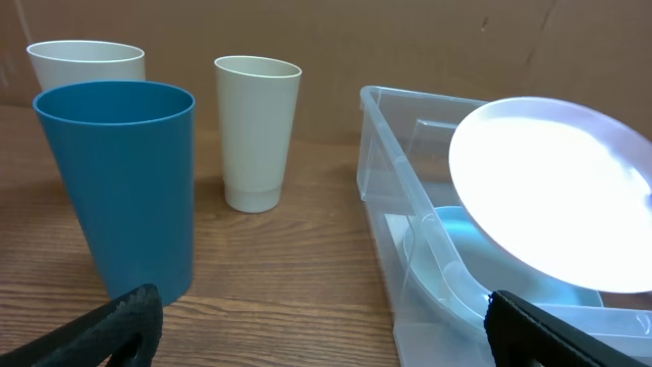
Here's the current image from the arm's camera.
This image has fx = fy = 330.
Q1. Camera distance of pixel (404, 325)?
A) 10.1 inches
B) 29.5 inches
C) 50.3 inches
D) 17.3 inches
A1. A

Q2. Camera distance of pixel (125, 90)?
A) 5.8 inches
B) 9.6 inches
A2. B

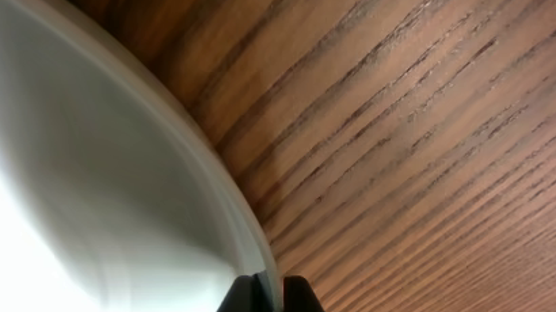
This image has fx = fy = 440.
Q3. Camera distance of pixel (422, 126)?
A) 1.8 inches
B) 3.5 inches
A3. B

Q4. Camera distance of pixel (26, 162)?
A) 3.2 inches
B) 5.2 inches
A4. A

